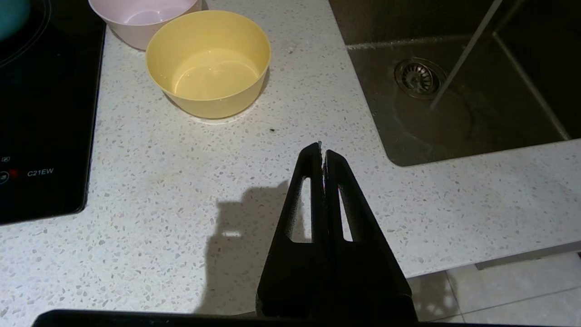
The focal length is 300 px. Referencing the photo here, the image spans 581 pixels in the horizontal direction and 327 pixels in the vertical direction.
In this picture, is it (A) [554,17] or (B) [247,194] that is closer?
(B) [247,194]

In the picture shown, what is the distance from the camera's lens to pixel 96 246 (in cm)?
24.9

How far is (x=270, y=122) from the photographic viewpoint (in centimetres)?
31.3

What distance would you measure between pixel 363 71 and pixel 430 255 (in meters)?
0.498

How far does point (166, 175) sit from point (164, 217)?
4.1cm

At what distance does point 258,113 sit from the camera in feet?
1.040

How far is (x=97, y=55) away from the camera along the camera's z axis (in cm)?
33.5

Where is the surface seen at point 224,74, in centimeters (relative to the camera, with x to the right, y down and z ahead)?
(-7.6, -10.5, 33.4)

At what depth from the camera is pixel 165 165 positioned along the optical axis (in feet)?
0.933

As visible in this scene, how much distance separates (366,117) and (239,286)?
0.700 feet

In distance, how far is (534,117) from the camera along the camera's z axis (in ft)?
2.060

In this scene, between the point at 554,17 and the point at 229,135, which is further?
the point at 554,17

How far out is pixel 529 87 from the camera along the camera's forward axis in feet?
2.171

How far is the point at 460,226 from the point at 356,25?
19.95 inches

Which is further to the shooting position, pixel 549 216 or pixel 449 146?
pixel 449 146

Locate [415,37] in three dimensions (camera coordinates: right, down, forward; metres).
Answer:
(0.289, -0.304, 0.687)

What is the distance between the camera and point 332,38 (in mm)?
377
